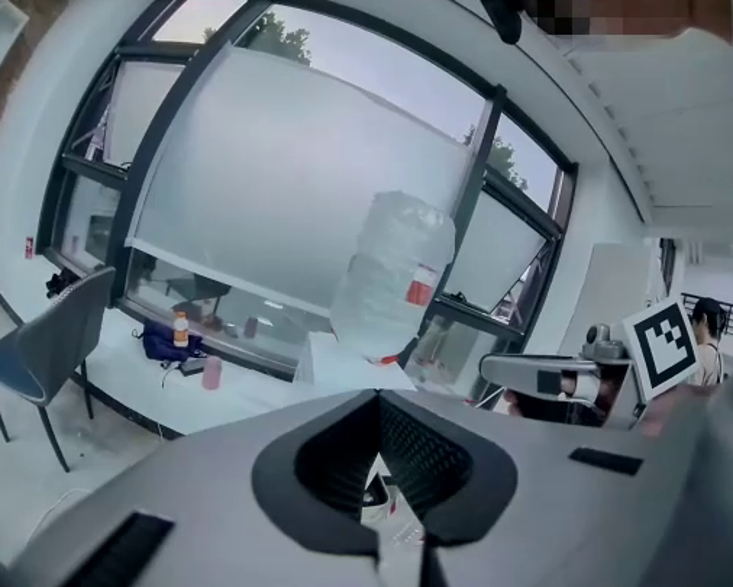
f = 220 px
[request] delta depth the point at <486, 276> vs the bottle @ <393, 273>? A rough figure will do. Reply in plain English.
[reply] Relative to the bottle @ <393, 273>, the point at <486, 276> is further back by 86 centimetres.
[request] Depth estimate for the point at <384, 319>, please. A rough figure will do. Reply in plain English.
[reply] Measured from the camera, the point at <384, 319> is 53 centimetres away.
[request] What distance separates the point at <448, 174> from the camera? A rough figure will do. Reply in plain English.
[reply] The distance from the camera to the point at <448, 174> is 110 centimetres.
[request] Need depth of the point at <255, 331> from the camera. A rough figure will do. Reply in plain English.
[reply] The camera sees the point at <255, 331> at a depth of 115 centimetres.
